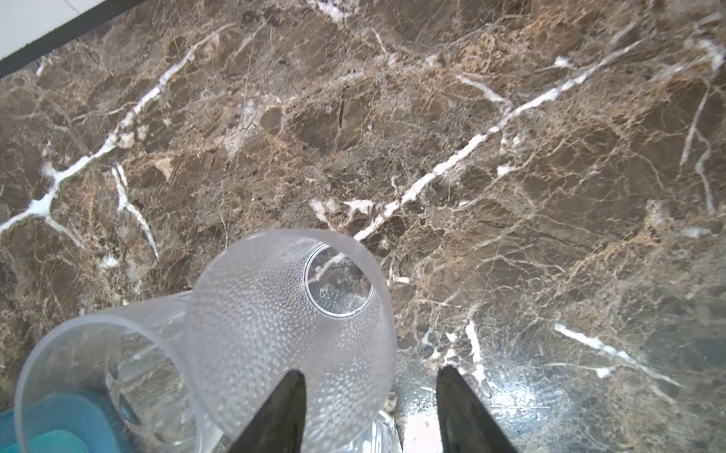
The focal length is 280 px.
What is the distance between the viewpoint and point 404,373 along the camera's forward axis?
194 mm

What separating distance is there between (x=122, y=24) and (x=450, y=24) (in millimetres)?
230

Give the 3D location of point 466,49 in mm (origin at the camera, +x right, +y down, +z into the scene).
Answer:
(68, -108, 179)

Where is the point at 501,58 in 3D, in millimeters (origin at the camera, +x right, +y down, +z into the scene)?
(90, -101, 177)

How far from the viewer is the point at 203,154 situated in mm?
203

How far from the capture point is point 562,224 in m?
0.177

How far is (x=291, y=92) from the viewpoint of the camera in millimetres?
194

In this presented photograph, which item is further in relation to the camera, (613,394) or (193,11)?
(193,11)

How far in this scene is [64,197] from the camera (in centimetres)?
21.7

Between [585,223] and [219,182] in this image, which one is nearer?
[585,223]

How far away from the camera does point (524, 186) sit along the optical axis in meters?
0.179

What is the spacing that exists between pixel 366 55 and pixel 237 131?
10.2 centimetres

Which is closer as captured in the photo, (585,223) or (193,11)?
(585,223)

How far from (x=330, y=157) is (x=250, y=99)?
0.068m

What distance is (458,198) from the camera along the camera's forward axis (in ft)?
0.604

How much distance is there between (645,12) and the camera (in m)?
0.166

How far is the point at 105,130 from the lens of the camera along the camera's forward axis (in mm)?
211

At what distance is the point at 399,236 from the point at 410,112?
0.256 feet

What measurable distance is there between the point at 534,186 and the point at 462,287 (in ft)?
0.253

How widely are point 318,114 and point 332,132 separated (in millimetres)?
15

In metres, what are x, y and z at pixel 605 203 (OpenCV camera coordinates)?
(0.155, -0.014, 0.174)
